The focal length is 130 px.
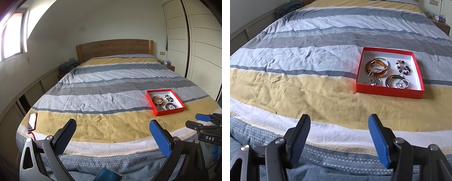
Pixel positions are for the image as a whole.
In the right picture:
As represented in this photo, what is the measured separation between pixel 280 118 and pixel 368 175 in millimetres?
262

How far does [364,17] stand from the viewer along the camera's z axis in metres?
0.847

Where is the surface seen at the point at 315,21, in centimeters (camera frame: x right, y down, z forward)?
(-19.8, -54.4, 87.0)

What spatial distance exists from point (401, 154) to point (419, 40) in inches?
27.22

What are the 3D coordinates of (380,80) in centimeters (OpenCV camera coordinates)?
(12.6, -3.1, 38.4)

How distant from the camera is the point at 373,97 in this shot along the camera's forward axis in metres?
0.338

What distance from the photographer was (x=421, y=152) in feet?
0.217

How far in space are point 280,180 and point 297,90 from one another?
35.0cm

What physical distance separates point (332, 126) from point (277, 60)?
0.416m

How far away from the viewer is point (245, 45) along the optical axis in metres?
0.686

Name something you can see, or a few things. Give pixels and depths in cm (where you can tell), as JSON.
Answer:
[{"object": "striped bed", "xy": [300, 89], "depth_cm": 38.3}, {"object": "red box", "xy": [389, 92], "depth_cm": 32.8}, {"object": "silver bangle", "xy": [398, 84]}, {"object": "dark beaded bracelet", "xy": [402, 67]}]

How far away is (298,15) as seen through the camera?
3.781 ft

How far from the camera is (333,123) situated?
0.985 ft

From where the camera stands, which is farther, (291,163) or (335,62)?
(335,62)

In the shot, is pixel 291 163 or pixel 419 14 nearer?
pixel 291 163

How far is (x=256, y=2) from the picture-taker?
44.88 inches

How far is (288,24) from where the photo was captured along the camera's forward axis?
0.923 metres

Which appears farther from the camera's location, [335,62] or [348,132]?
[335,62]
